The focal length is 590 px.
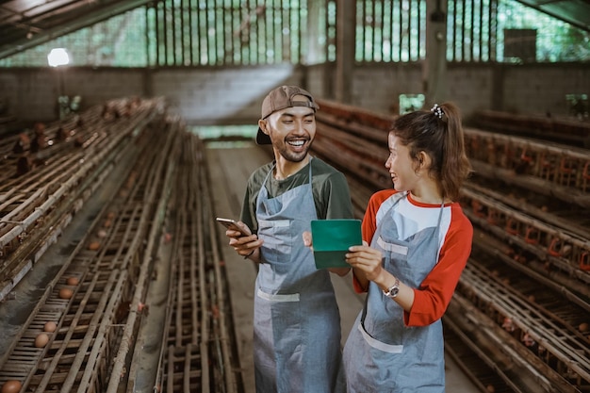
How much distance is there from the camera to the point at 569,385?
278 centimetres

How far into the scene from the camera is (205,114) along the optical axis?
15.2 m

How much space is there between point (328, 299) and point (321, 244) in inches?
26.7

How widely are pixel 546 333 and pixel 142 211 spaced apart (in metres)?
3.19

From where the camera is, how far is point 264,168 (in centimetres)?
227

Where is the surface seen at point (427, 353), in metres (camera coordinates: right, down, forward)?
(0.40, 0.47, 1.78)

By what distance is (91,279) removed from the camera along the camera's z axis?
334 cm

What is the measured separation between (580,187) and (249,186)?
2.60 meters

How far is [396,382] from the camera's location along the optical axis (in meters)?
1.77

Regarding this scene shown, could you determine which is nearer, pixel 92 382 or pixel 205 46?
pixel 92 382

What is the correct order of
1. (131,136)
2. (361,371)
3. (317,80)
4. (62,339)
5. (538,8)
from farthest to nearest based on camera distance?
(317,80)
(538,8)
(131,136)
(62,339)
(361,371)

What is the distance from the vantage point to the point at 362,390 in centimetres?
185

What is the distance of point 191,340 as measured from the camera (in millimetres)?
3514

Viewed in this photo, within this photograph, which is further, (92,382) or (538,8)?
(538,8)

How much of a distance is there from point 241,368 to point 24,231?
142 cm

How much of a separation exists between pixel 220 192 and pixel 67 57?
3084mm

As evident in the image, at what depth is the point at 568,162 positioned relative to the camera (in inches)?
159

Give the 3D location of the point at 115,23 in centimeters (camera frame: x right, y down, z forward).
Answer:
(-442, -427, 1456)

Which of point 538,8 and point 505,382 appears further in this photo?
point 538,8

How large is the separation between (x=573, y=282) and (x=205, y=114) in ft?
41.6

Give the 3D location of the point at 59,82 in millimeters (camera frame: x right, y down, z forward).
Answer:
(-5624, -2728, 14156)

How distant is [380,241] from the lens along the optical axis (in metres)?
1.79

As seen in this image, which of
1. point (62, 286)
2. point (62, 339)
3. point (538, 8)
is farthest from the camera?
point (538, 8)
